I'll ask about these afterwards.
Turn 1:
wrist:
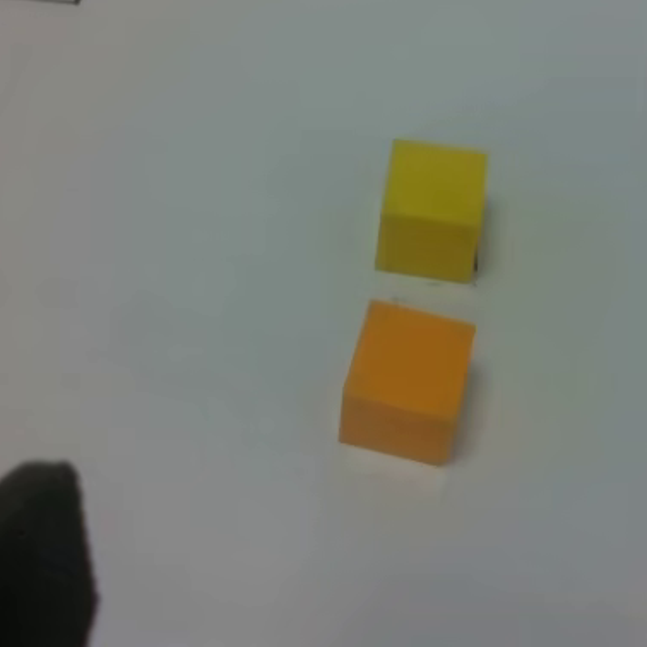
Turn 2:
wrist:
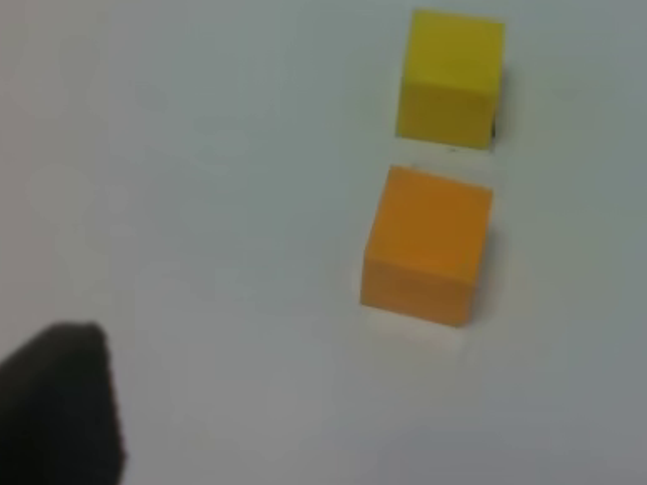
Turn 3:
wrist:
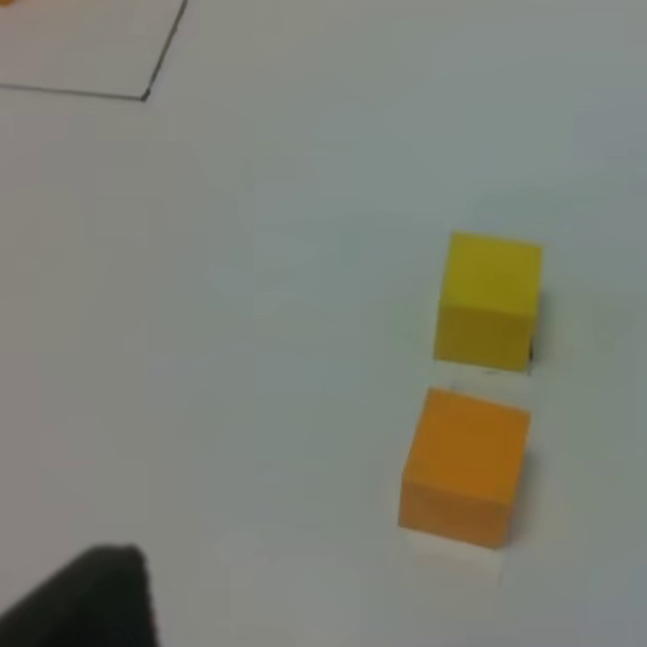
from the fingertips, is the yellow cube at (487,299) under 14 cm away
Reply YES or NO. NO.
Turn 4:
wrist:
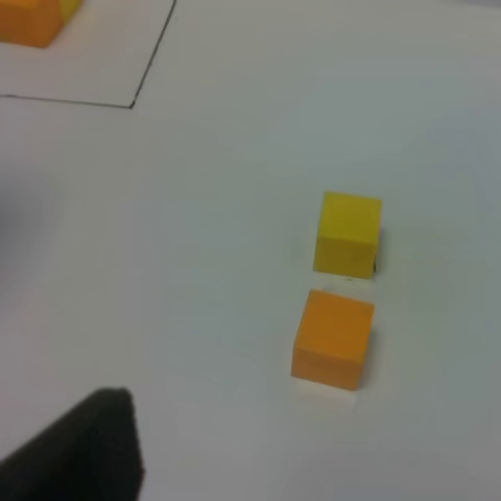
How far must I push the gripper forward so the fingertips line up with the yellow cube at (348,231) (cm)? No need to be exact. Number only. 29
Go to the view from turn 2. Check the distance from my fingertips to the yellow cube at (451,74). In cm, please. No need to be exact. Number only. 29
